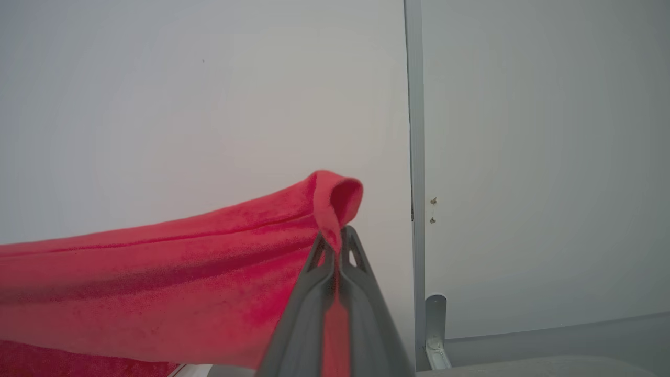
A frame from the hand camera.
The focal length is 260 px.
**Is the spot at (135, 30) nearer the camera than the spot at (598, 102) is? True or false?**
True

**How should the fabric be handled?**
Grip it firmly by the edge and lift it slowly so it doesn't slip or snag.

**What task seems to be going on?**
A gripper is holding up a red cloth by its edge, perhaps to move or fold it.

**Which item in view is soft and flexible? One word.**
Cloth

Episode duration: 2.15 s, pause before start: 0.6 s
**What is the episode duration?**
The episode duration is 2.15 s.

